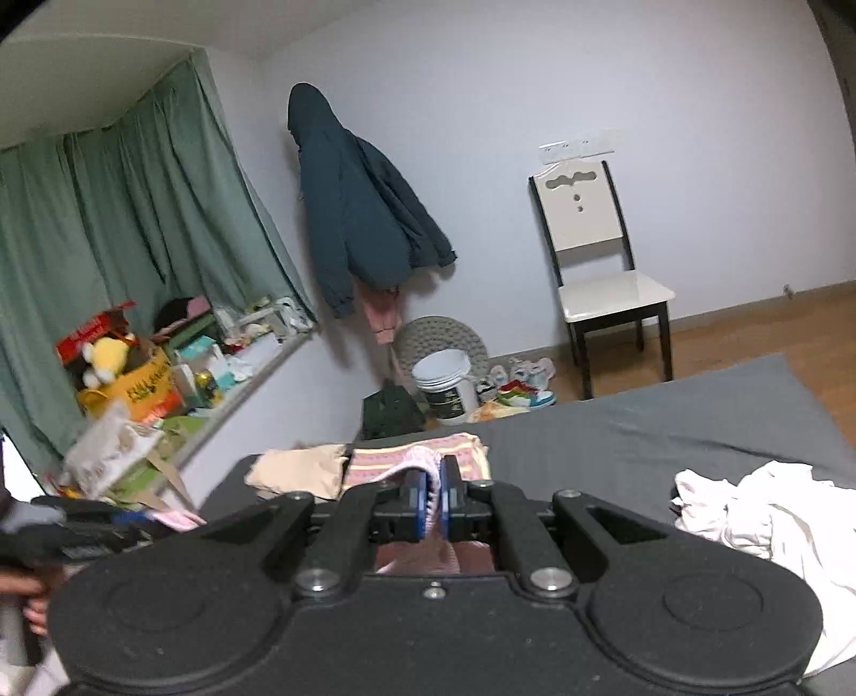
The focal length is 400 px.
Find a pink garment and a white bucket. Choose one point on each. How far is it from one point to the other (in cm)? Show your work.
Pink garment: pixel (381, 310), depth ~ 170.1 cm
White bucket: pixel (444, 378), depth ~ 168.4 cm
Difference across the image ~ 39.8 cm
Depth difference = 170.1 - 168.4 = 1.7 cm
Total distance = sqrt(difference across the image**2 + depth difference**2) = sqrt(39.8**2 + 1.7**2) = 39.8 cm
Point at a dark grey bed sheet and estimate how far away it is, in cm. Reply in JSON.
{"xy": [619, 448], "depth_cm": 66.3}
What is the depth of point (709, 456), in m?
0.56
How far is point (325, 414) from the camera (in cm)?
162.8
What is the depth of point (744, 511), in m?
0.39
